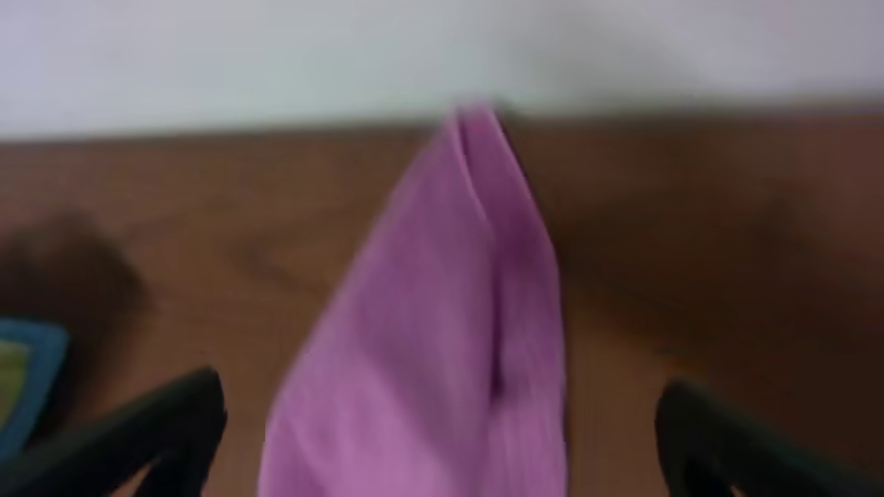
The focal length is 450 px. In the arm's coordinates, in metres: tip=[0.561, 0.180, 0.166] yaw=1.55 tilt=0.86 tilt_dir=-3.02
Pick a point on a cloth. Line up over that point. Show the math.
Cloth: at (416, 413)
Going straight down, the gripper lands at: (487, 433)
Gap right in the image ≈ -0.040 m
Gap up in the image ≈ 0.011 m
Image right, in the arm's axes = (cos(yaw), sin(yaw)) = (cos(1.55), sin(1.55)) = (0.021, 1.000)
Image up, in the arm's axes = (-sin(yaw), cos(yaw)) = (-1.000, 0.021)
Move = gap right · image right + gap up · image up = -0.040 · (0.021, 1.000) + 0.011 · (-1.000, 0.021) = (-0.012, -0.040) m
Goal = tip + move = (0.561, 0.180) + (-0.012, -0.040) = (0.549, 0.140) m
Length of the move = √((-0.012)² + (-0.040)²) = 0.042 m
Lined up already (within 0.02 m)? 0.042 ≥ 0.02, so no
